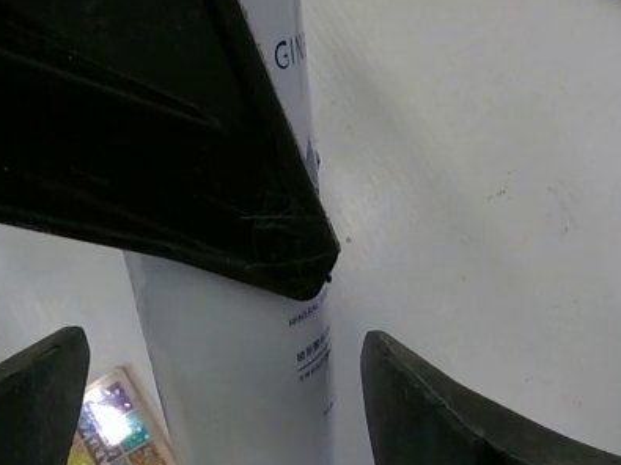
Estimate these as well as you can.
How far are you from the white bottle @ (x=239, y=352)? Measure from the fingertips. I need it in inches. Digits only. 0.6
